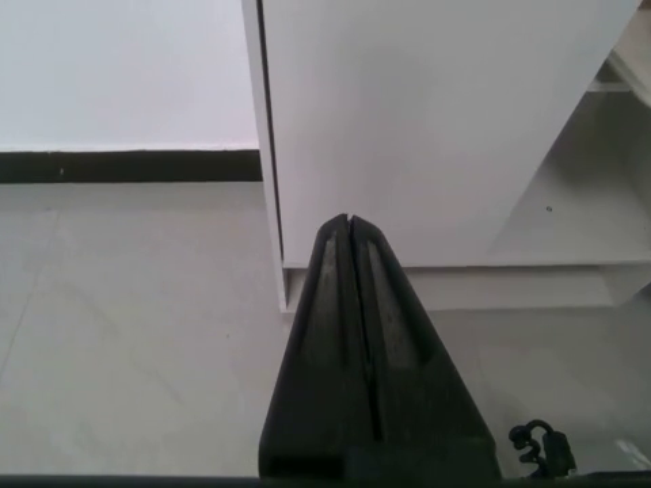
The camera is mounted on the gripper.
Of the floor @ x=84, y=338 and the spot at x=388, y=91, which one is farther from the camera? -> the floor @ x=84, y=338
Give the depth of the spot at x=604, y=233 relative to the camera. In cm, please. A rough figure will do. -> The spot at x=604, y=233 sits about 50cm away.
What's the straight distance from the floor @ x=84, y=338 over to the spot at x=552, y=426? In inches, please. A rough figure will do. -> Looks like 22in.
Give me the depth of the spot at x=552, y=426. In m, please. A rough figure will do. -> Its depth is about 0.51m.
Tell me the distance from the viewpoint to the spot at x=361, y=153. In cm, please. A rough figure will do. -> Roughly 34cm from the viewpoint.
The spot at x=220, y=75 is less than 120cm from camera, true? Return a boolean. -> True
